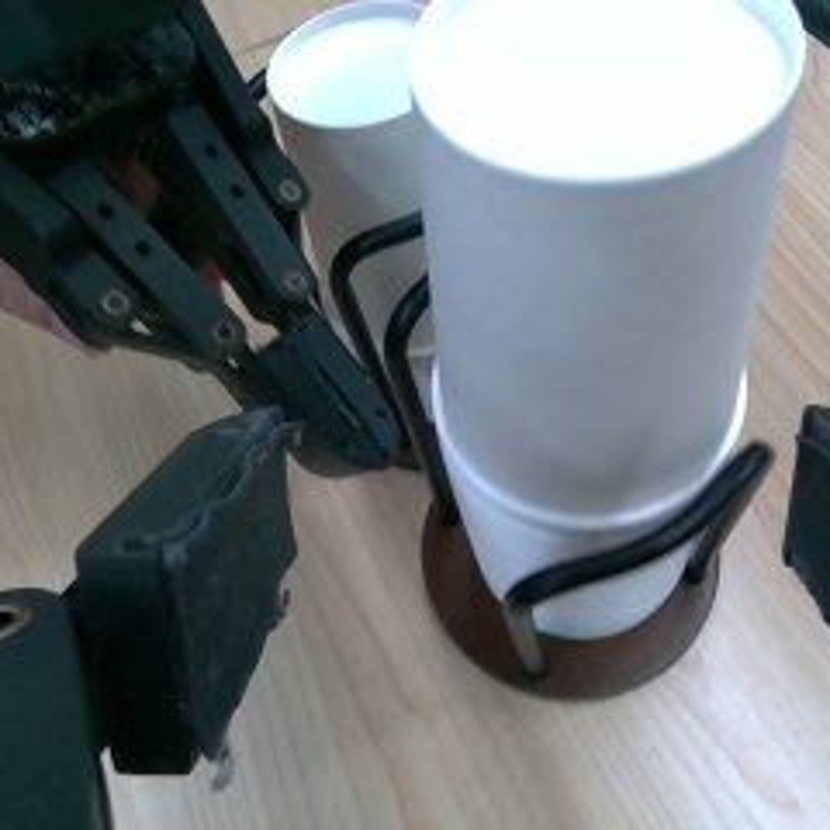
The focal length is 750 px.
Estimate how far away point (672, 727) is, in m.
0.25
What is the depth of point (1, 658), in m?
0.06
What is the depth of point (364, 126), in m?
0.19
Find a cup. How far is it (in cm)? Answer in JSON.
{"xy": [606, 108], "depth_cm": 11.1}
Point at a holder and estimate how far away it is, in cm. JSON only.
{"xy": [575, 669], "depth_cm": 25.2}
